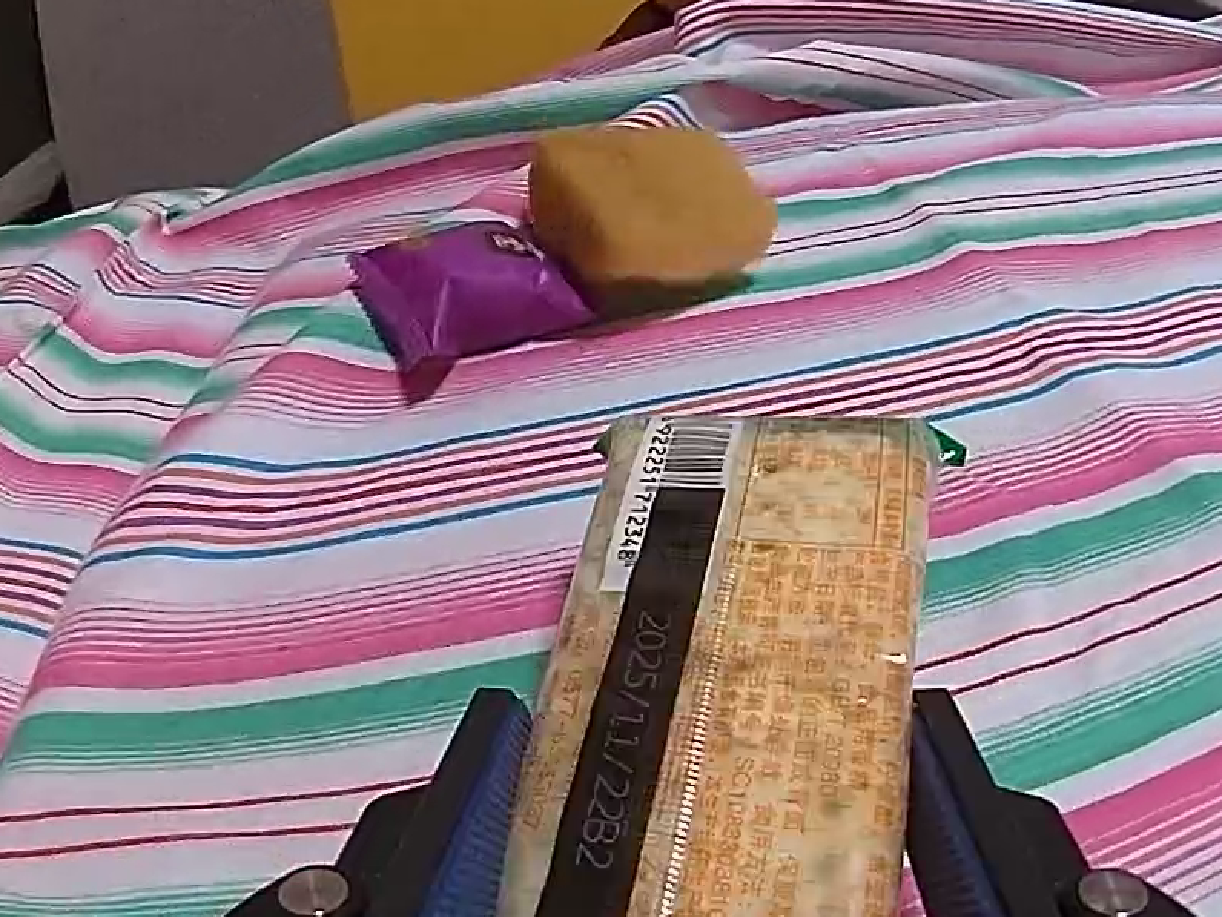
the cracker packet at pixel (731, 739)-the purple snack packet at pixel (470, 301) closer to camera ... cracker packet
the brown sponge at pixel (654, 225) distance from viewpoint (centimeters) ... 26
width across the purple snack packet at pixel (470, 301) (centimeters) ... 5
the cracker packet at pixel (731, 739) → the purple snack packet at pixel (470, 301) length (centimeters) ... 18
